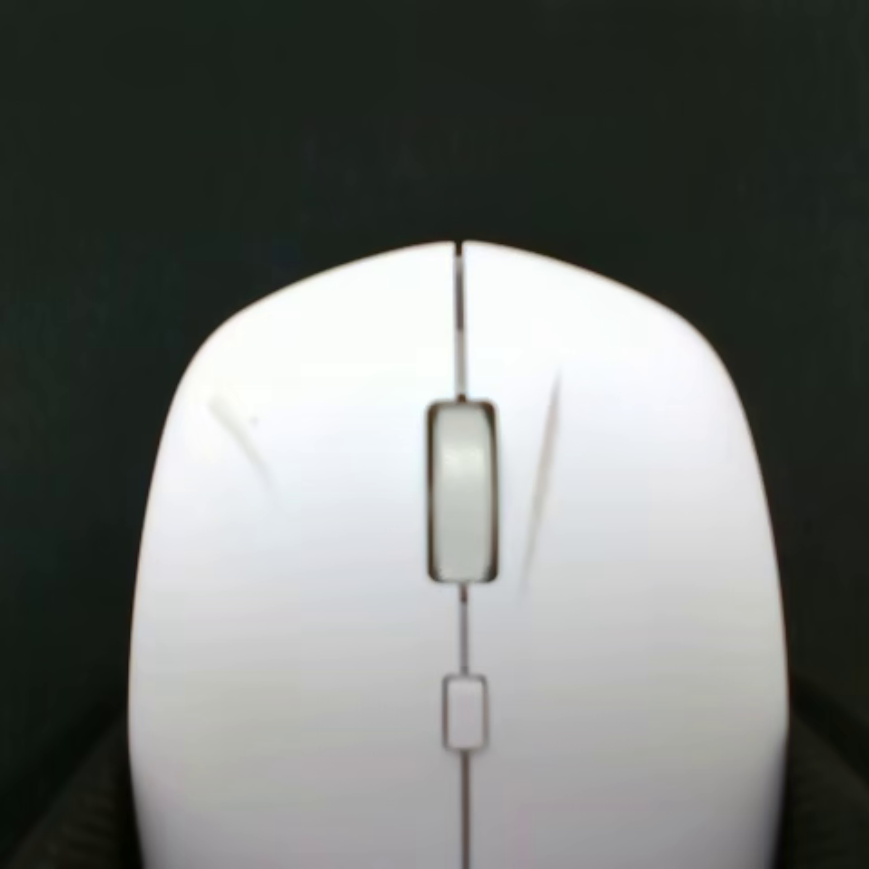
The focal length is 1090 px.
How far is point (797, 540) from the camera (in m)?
0.124
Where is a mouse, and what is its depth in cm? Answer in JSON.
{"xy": [458, 601], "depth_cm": 9.7}
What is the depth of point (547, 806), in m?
0.096
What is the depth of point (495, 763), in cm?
9.6
